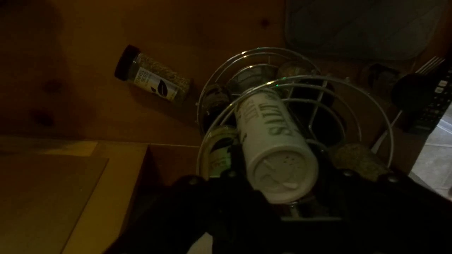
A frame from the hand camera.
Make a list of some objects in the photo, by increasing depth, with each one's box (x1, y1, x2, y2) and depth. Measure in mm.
1. spice jar: [200, 125, 239, 180]; 194 mm
2. spice jar: [199, 83, 236, 134]; 292 mm
3. spice jar: [114, 45, 191, 104]; 310 mm
4. wire spice rack: [197, 47, 394, 174]; 357 mm
5. metal fork: [371, 56, 445, 154]; 365 mm
6. black remote control: [404, 54, 452, 135]; 397 mm

